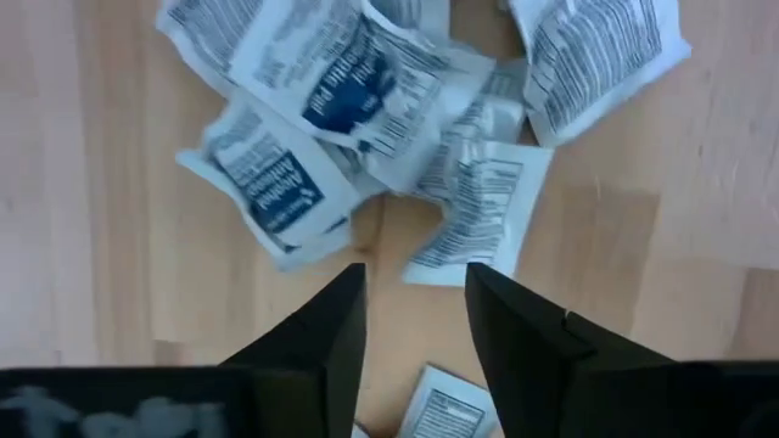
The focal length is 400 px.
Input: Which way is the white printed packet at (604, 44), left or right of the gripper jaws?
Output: Right
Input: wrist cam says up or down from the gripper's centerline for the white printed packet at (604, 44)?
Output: Up
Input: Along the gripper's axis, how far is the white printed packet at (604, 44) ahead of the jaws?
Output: About 0.02 metres
